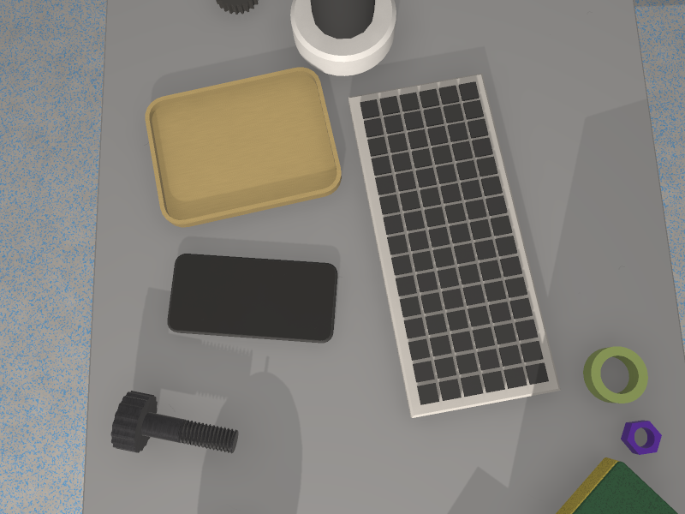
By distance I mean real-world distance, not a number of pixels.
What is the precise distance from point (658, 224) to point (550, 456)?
23.3 centimetres

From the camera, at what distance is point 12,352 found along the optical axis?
4.492ft

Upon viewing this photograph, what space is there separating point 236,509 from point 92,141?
1.16m

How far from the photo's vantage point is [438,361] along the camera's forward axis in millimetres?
541

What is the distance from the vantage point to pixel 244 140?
60.1 cm

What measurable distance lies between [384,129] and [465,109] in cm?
7.8

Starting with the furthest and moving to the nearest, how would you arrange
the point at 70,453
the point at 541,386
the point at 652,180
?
the point at 70,453
the point at 652,180
the point at 541,386

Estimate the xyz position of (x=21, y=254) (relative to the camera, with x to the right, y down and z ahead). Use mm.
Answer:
(-722, -5, 1414)

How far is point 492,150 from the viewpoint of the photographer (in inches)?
22.90

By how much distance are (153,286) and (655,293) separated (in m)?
0.46

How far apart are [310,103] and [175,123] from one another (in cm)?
13.1

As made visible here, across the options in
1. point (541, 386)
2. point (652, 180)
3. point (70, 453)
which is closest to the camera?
point (541, 386)

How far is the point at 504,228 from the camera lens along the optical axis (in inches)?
22.17

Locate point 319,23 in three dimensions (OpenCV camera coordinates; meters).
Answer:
(-0.021, -0.214, 0.577)

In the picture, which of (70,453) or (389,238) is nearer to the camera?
(389,238)

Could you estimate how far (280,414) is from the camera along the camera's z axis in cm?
55.1

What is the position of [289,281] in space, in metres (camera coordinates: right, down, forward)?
(-0.048, 0.022, 0.567)

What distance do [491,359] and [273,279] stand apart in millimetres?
203

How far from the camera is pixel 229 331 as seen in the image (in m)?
0.56

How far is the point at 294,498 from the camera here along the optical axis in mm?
537

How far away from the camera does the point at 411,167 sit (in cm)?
57.7

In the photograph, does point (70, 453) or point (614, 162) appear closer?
point (614, 162)

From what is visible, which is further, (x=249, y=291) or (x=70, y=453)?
(x=70, y=453)
